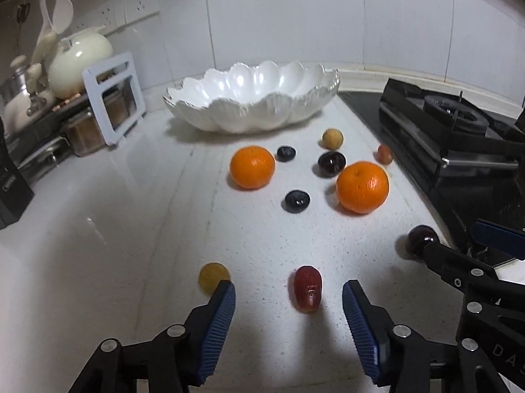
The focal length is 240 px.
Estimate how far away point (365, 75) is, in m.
0.472
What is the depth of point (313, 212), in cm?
21.5
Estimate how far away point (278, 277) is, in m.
0.171
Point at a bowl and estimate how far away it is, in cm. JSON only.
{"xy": [270, 96], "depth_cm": 24.4}
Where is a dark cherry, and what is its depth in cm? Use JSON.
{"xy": [331, 162], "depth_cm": 23.5}
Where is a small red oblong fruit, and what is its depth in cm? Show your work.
Pixel: (307, 281)
Opposite edges: (293, 289), (321, 289)
Apparent size = 321 - 293 = 28 px
True size ~ 1.8 cm
Distance = focal length * true size / apparent size = 240 * 1.8 / 28 = 15.4 cm
